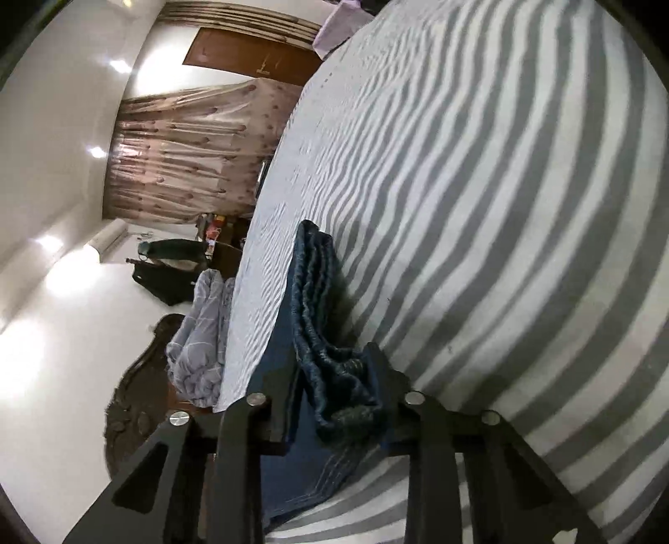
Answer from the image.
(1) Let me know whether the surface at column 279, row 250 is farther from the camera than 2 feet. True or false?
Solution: false
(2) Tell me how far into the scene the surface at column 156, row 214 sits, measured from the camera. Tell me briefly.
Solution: I'd say 9.7 feet.
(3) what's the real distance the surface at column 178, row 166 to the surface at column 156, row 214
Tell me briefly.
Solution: Roughly 2.5 feet in a straight line.
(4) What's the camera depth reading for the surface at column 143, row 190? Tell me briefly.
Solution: Looks like 8.9 feet.
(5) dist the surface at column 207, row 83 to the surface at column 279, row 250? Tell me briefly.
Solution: That's roughly 11.4 feet.
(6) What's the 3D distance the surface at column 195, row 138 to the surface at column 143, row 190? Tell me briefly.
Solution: Around 3.4 feet, point to point.
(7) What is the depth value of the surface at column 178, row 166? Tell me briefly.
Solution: 8.8 feet or so.
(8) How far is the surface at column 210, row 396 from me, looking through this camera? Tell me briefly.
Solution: It's about 4.0 feet away.
